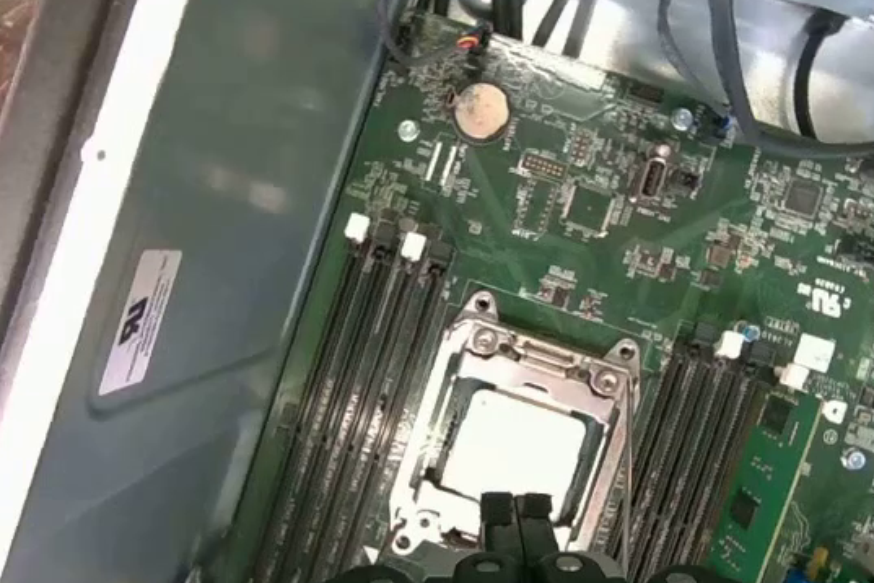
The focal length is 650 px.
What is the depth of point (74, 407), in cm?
11.6
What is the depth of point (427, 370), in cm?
23.8
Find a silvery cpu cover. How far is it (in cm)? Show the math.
Location: (546, 354)
Edges: (414, 420), (631, 439)
Apparent size = sqrt((631 - 414)**2 + (439 - 420)**2) = 218 px
True size ~ 8.0 cm
Distance from the camera = focal length * true size / apparent size = 650 * 8.0 / 218 = 23.9 cm
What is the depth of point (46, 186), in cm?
9.1
